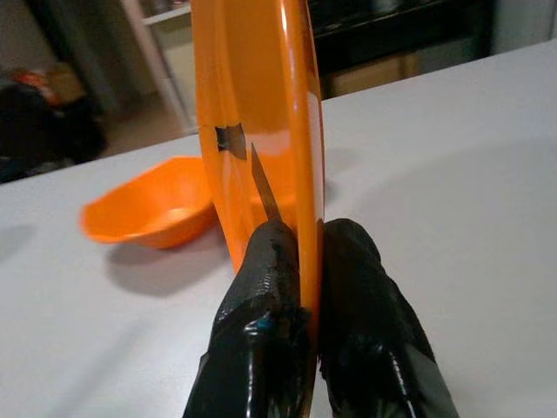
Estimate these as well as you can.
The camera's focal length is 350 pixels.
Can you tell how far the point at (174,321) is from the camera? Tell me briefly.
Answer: 12.1 in from the camera.
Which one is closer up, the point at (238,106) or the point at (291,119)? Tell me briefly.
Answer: Should be the point at (291,119).
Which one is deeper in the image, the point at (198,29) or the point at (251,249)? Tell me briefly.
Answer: The point at (198,29) is further.
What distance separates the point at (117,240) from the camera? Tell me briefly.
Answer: Approximately 13.8 in.
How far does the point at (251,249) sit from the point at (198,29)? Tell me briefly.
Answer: Best guess: 5.5 in.
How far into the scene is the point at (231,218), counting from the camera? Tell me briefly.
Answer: About 8.2 in.
